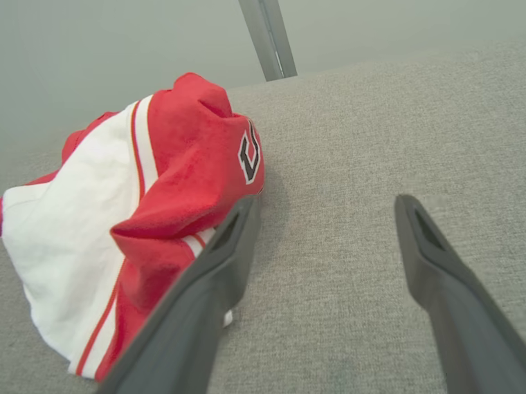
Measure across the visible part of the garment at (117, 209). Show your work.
Actual size ≈ 14.8 cm
Edges: (31, 312), (220, 87)
Size in the image = √((220 - 31)² + (312 - 87)²) = 294 px
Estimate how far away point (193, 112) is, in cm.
16.7
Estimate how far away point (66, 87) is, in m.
0.738
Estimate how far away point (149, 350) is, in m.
0.061
